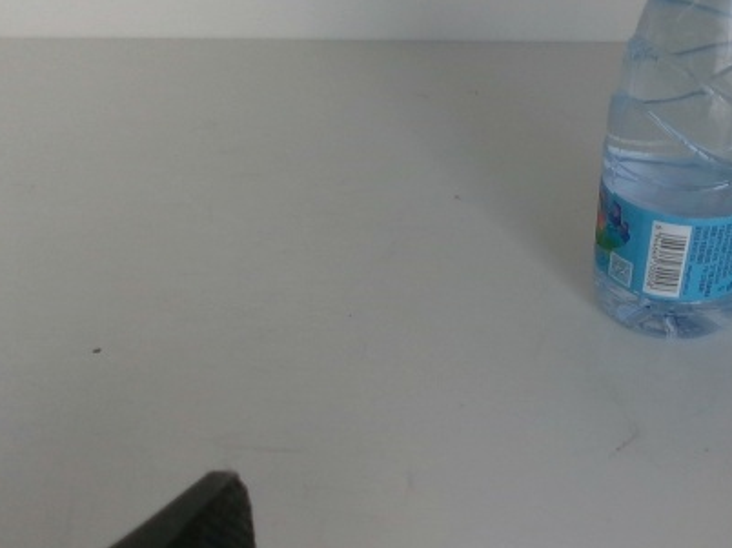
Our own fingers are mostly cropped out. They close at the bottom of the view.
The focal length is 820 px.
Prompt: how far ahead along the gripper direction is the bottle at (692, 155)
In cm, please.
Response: Looks like 19.4 cm.

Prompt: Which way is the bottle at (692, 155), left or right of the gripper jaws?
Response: Looks like right.

